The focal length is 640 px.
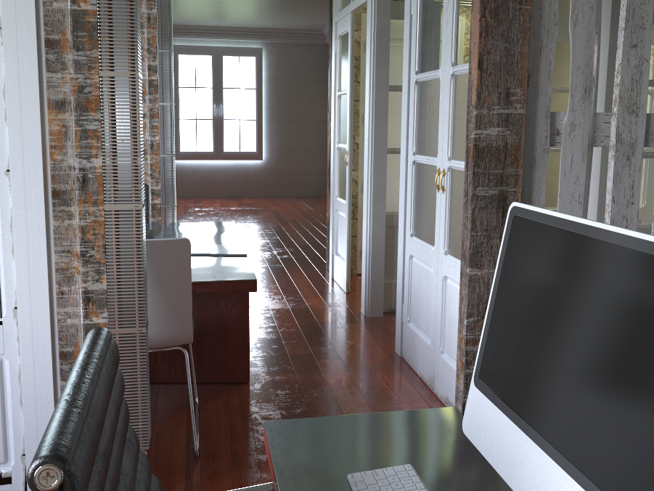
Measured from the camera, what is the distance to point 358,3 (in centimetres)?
451

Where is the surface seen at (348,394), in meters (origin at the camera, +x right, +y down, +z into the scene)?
(0.11, 0.75, 3.27)

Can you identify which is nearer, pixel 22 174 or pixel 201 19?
pixel 22 174

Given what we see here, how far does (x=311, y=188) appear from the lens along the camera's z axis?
11949 mm

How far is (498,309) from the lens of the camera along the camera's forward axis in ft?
3.59

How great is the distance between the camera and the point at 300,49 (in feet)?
37.5

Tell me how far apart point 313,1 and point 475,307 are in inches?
289

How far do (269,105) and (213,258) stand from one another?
8647 millimetres

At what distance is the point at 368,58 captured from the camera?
14.1ft

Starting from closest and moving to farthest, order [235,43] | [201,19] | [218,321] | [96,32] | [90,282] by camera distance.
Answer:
[96,32] → [90,282] → [218,321] → [201,19] → [235,43]

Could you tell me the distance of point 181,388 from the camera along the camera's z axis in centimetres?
332

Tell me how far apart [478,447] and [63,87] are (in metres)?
1.54

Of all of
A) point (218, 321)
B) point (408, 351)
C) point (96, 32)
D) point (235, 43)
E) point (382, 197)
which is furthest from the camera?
point (235, 43)

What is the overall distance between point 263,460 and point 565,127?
1722 millimetres

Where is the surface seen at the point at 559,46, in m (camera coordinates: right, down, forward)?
(2.59, -2.22, 7.08)

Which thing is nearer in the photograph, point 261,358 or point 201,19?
point 261,358

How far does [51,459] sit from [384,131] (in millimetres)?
3892

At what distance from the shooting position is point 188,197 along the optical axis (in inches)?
454

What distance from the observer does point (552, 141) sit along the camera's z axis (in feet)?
7.22

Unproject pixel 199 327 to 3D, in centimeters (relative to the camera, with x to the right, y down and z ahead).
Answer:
(-65, 42, 333)

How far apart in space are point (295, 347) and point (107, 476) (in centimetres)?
313

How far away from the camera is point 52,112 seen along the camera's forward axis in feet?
6.22

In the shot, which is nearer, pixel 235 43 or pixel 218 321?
pixel 218 321
